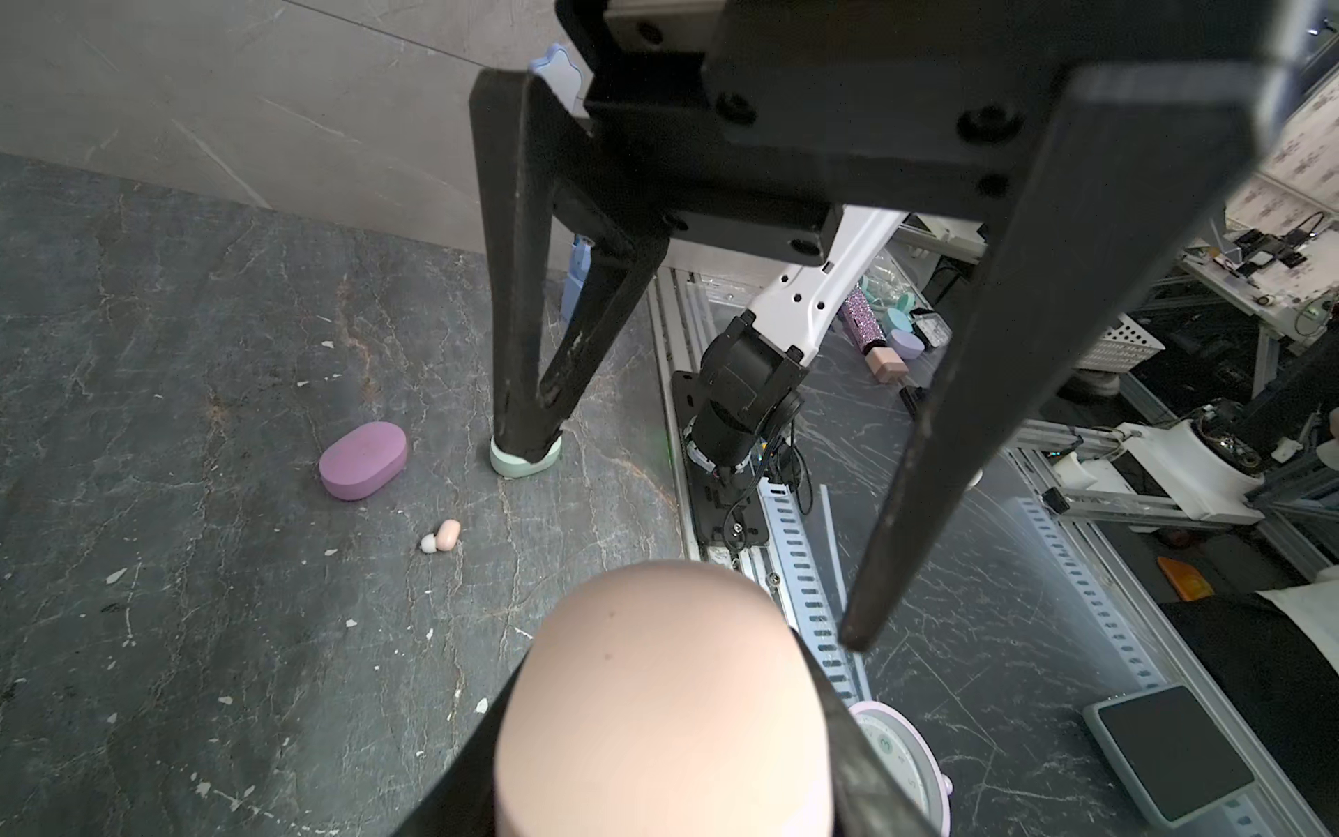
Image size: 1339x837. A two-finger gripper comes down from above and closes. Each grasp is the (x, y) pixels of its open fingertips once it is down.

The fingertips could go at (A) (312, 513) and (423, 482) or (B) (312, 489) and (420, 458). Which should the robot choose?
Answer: B

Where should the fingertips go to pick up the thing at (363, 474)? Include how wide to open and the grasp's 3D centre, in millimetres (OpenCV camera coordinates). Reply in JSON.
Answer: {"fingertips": [[297, 492], [428, 447]], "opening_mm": 88, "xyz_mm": [-232, 52, 360]}

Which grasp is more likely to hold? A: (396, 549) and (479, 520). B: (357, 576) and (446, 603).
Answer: A

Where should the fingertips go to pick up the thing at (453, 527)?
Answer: [[434, 502], [452, 584]]

